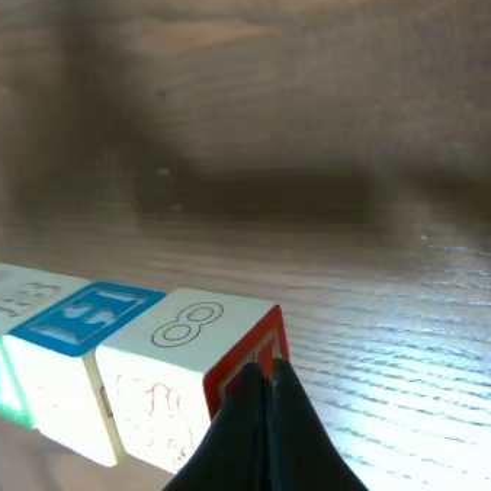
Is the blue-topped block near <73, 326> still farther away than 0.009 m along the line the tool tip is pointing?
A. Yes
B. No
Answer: A. Yes
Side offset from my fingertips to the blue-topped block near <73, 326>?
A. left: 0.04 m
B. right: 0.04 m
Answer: A. left: 0.04 m
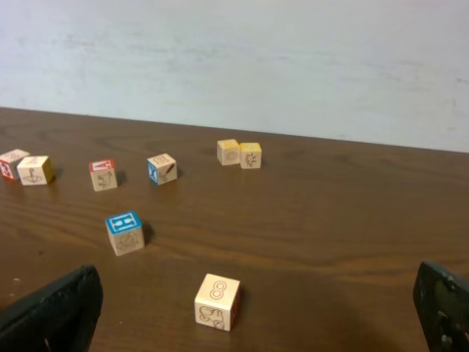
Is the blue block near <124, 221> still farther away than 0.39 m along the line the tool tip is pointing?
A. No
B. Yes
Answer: A. No
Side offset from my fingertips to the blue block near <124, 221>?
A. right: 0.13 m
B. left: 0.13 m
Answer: B. left: 0.13 m
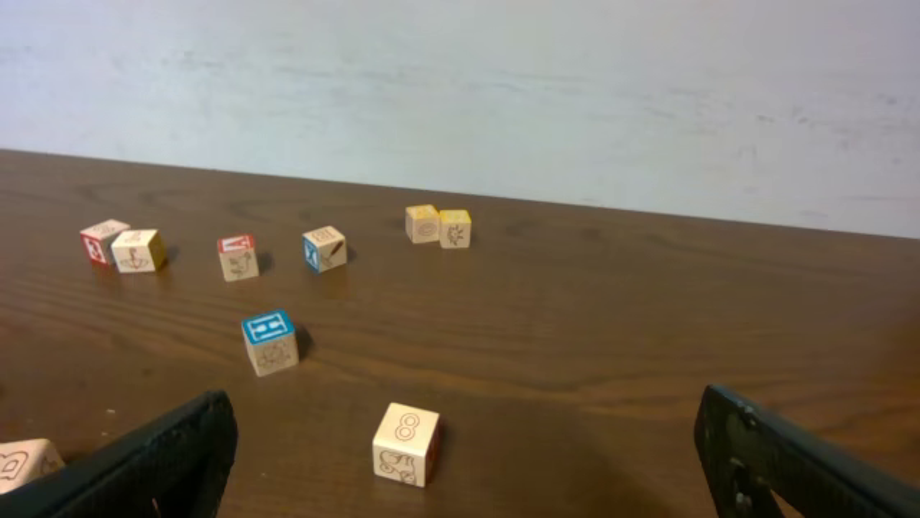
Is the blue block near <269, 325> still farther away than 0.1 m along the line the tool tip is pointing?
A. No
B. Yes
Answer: B. Yes
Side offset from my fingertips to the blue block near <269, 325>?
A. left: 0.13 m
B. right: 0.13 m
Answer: A. left: 0.13 m
